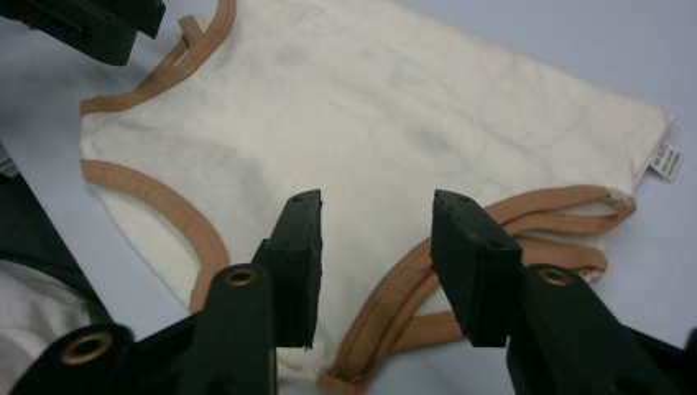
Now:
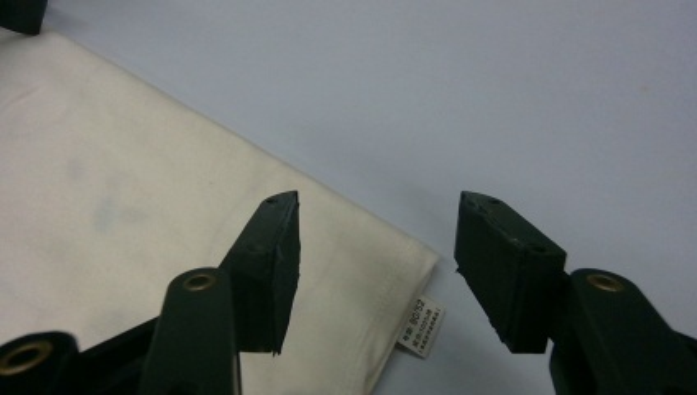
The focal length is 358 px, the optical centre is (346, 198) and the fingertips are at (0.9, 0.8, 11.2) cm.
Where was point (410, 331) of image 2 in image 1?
[658, 160]
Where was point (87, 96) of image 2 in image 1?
[368, 12]
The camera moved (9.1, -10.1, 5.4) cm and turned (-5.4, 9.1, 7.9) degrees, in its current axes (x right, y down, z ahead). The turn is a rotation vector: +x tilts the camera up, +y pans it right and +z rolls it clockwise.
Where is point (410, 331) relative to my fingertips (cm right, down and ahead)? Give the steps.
In image 1: (658, 160)
Lens distortion: small
Corrected for the turn = (658, 160) rotated by (5.4, -9.1, -7.9) degrees = (565, 97)
Disparity in y = 97 − 331 = -234 px
Pixels from centre = 97 − 198 = -101 px
Depth = (focal length × move down − pixels from centre × move ahead) ÷ disparity = (358 × (-10.1) − (-101) × 5.4) ÷ (-234) = (-3615.8 − (-545.4)) ÷ (-234) = -3070.4 ÷ (-234) = 13.1 cm
Right of the camera = (x − centre x) × depth ÷ focal length = (410 − 346) × 13.1 ÷ 358 = 2.3 cm
Down from the camera = (y − centre y) × depth ÷ focal length = (331 − 198) × 13.1 ÷ 358 = 4.9 cm
Offset = (right, down, depth) − fingertips = (2.3, 4.9, 13.1) − (0.9, 0.8, 11.2) = (1.4, 4.1, 1.9) cm
Would the fingertips close on that exact spot? no
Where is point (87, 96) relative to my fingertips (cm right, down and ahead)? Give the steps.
In image 1: (368, 12)
Lens distortion: small
Corrected for the turn = (368, 12) rotated by (5.4, -9.1, -7.9) degrees = (281, -32)
Disparity in x = 281 − 87 = 194 px
Pixels from centre = 281 − 346 = -65 px
Depth = (focal length × move right − pixels from centre × move ahead) ÷ disparity = (358 × 9.1 − (-65) × 5.4) ÷ 194 = (3257.8 − (-351)) ÷ 194 = 3608.8 ÷ 194 = 18.6 cm
Right of the camera = (x − centre x) × depth ÷ focal length = (87 − 346) × 18.6 ÷ 358 = -13.5 cm
Down from the camera = (y − centre y) × depth ÷ focal length = (96 − 198) × 18.6 ÷ 358 = -5.3 cm
Offset = (right, down, depth) − fingertips = (-13.5, -5.3, 18.6) − (0.9, 0.8, 11.2) = (-14.4, -6.1, 7.4) cm
Would the fingertips close on that exact spot? no
